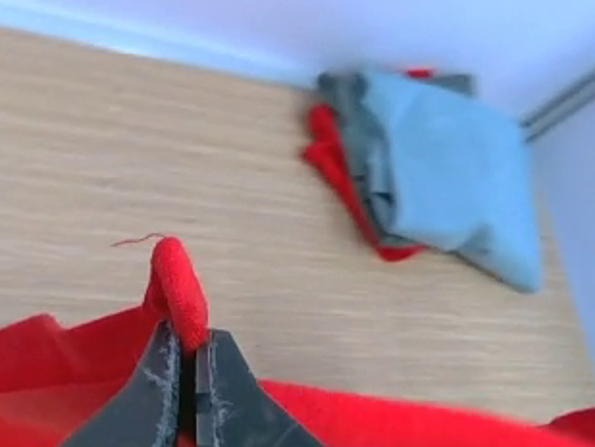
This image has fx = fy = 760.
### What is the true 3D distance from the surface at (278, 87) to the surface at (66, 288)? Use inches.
14.7 inches

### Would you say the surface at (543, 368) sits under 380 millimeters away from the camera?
no

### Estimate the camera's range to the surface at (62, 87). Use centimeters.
72.3 centimeters

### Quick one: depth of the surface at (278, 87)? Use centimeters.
88.3 centimeters

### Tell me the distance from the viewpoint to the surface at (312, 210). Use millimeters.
824 millimeters

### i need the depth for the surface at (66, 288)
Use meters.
0.631 meters

